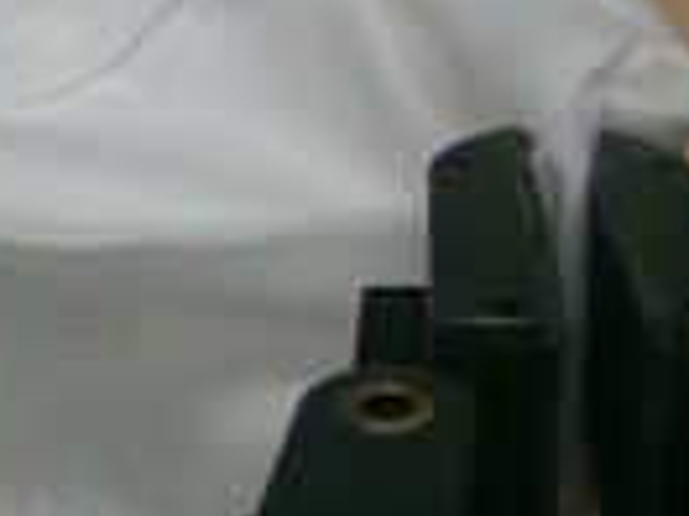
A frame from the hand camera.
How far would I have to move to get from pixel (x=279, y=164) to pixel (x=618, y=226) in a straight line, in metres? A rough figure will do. ~0.05 metres.
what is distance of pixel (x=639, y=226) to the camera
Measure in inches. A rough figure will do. ~3 inches.
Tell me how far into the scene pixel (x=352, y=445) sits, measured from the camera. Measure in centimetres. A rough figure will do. ~7 centimetres.
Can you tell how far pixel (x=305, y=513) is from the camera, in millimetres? ~62 millimetres.
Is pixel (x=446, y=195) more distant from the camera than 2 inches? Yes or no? Yes.
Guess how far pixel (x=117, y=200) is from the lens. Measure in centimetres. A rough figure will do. ~14 centimetres.
